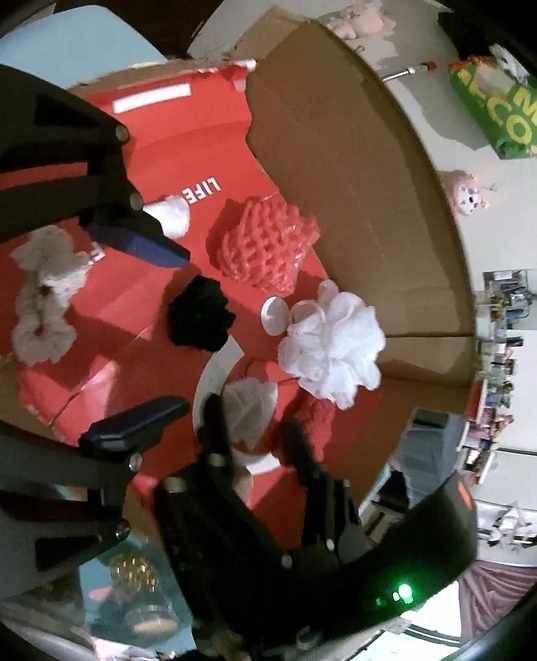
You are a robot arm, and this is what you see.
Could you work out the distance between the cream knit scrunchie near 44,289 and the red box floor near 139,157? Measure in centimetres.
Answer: Estimated: 10.4 centimeters.
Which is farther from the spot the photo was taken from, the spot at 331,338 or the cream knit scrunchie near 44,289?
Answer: The spot at 331,338, I'd say.
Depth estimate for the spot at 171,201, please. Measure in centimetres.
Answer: Somewhere near 13.2 centimeters.
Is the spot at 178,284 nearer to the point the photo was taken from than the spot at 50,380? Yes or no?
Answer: No
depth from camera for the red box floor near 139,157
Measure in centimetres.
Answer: Estimated at 12.8 centimeters.
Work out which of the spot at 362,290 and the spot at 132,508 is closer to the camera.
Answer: Going with the spot at 132,508.
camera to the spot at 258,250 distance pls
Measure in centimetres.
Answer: Maybe 14.4 centimeters.
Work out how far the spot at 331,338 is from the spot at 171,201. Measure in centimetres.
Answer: Estimated: 13.8 centimeters.
